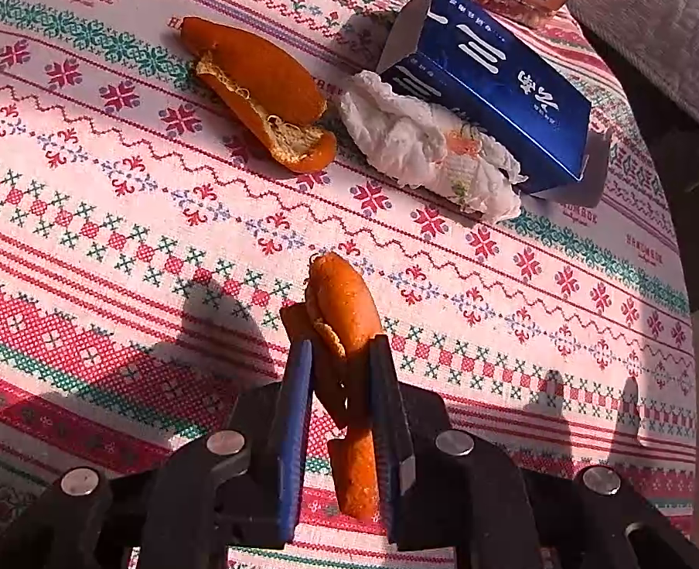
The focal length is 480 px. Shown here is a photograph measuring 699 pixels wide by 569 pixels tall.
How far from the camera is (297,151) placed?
0.592 feet

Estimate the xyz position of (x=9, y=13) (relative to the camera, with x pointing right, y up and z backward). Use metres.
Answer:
(-0.159, 0.121, -0.152)

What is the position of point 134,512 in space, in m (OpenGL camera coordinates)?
(-0.034, -0.038, -0.065)

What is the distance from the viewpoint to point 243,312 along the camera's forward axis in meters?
0.17

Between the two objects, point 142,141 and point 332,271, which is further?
point 142,141

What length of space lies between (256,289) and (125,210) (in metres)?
0.06

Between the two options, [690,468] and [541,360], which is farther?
[690,468]

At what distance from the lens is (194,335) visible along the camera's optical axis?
6.17 inches

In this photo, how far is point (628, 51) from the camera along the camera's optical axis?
1.168 ft

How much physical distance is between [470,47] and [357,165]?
74 millimetres

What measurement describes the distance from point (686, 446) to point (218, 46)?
34.8cm

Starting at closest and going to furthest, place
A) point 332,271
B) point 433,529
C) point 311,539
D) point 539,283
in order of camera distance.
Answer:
point 433,529
point 332,271
point 311,539
point 539,283

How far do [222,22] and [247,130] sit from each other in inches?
2.40

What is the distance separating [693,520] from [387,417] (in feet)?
0.99

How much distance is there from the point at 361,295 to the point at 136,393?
0.271 ft

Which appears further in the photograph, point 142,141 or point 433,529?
point 142,141

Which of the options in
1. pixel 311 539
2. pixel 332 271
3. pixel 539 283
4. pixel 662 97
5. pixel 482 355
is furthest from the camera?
pixel 662 97

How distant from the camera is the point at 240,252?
0.561ft

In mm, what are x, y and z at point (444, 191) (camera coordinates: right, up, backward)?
(41, 40, -200)

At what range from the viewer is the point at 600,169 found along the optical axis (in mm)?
214

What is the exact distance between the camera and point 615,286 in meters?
0.24

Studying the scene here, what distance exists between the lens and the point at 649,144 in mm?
484

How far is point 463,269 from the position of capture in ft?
0.68
